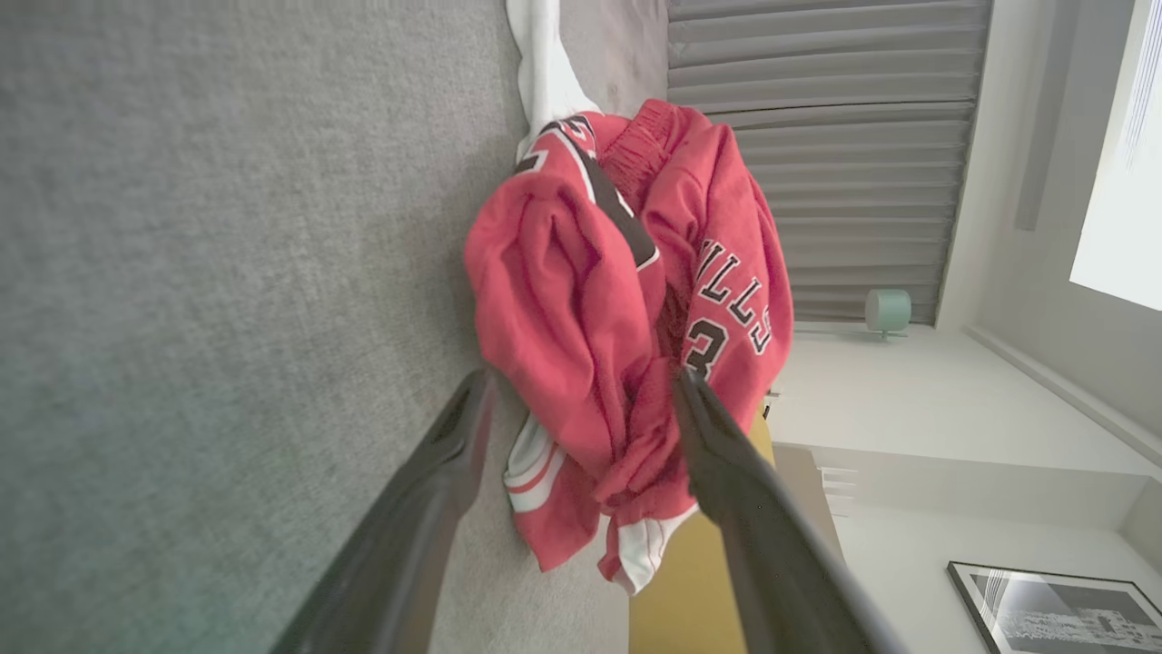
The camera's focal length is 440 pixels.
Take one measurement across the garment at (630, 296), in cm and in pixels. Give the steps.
True size ≈ 17.9 cm
Edge pixels: (596, 114), (674, 528)
Size in pixels = √((674 − 596)² + (528 − 114)²) = 421 px
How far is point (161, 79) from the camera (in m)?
0.068
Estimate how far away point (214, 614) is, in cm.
8.0
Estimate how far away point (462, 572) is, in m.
0.152
